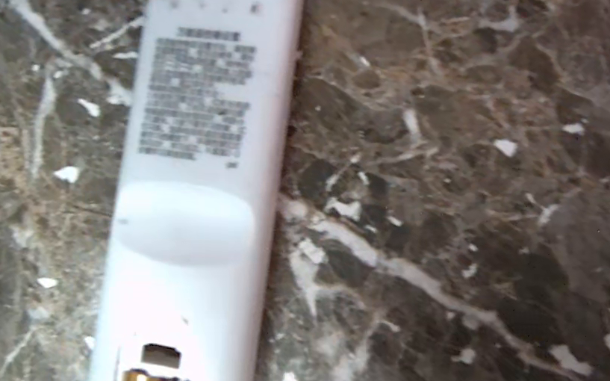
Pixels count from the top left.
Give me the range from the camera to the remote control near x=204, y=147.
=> 14.8 cm
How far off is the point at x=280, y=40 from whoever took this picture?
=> 14.9 cm
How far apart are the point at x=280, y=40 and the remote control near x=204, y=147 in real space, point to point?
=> 3.8 cm
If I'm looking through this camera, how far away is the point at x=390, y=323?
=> 15.5 cm
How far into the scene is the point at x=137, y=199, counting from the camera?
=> 15.0 cm
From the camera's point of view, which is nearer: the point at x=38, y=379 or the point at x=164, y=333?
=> the point at x=164, y=333
